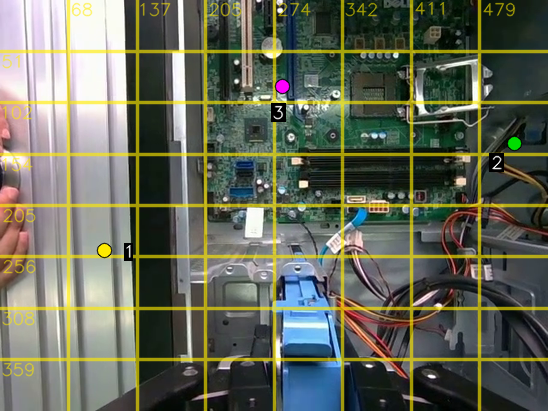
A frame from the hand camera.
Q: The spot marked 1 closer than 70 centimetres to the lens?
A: yes
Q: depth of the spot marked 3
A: ~31.3 centimetres
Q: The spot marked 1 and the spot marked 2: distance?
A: ~41.7 centimetres
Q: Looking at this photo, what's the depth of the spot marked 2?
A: ~32.4 centimetres
